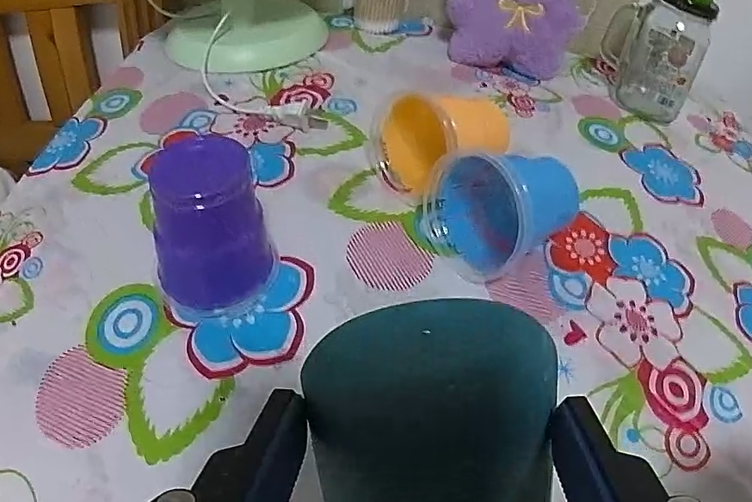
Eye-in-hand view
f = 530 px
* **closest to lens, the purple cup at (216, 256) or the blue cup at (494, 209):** purple cup
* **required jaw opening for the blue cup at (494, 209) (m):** 0.092
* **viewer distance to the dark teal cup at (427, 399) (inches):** 4.6
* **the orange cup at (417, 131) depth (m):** 0.368
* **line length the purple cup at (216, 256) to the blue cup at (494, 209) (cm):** 18.0
